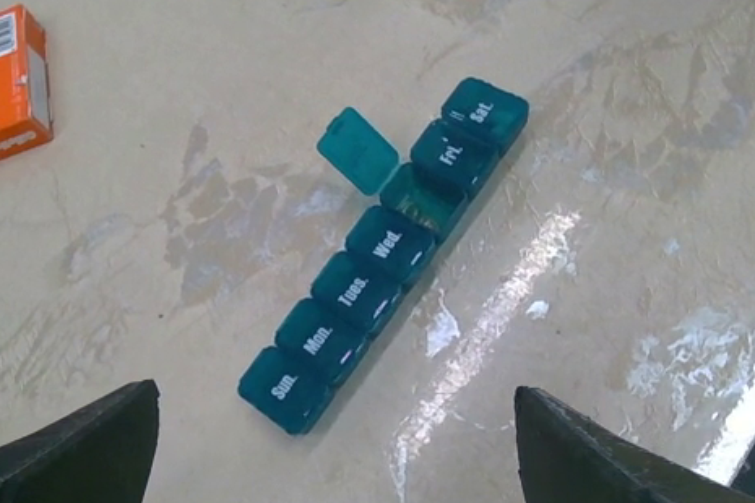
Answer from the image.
Distance the end effector must still advance to come level with the lid at (356, 150)?
Along the gripper's pointing direction, the lid at (356, 150) lies ahead of the fingertips by 17.8 centimetres.
The gripper needs to line up with the lid at (356, 150); what side-to-side move does that take?
Lining my fingers up with the lid at (356, 150) takes a sideways move of 0.3 centimetres to the right.
